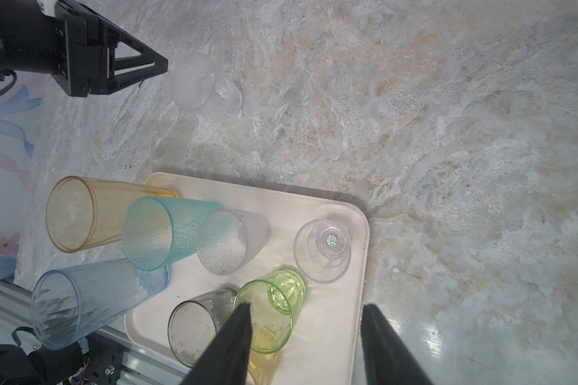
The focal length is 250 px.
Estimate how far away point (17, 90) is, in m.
0.559
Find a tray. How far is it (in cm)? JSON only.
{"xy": [314, 371], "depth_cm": 33.5}
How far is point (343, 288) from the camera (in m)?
0.332
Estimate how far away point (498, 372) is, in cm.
27.8
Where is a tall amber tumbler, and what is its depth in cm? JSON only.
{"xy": [88, 203], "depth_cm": 28.8}
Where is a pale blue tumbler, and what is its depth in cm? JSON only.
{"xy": [81, 297], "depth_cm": 28.6}
